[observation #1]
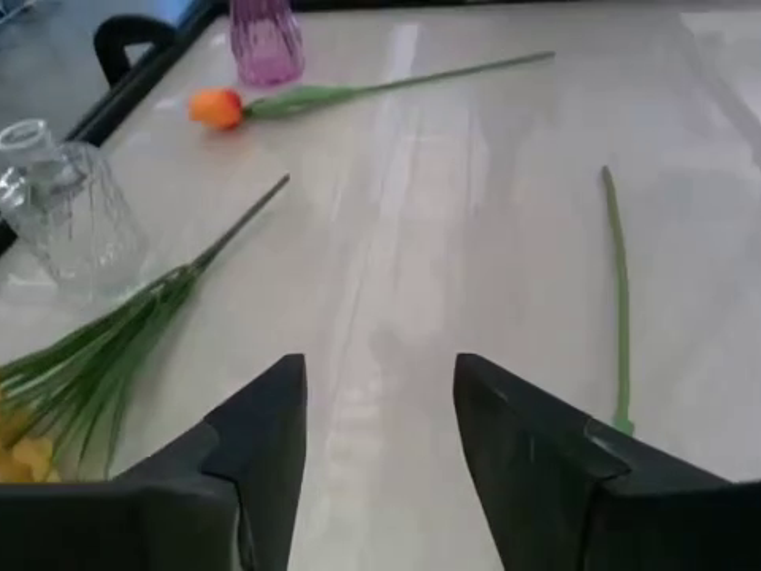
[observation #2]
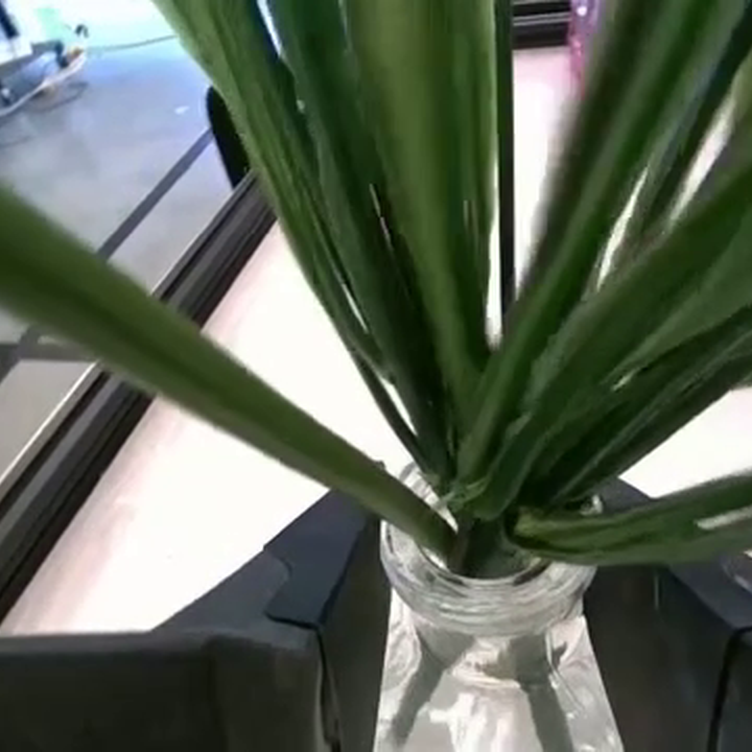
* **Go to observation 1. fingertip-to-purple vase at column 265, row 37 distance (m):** 0.447
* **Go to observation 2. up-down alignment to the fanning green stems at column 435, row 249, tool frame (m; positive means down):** -0.045
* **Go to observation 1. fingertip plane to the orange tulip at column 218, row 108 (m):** 0.358
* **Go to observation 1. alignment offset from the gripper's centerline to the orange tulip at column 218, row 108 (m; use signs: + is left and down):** 0.108, -0.052
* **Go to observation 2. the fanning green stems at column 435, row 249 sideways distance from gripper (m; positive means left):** 0.008
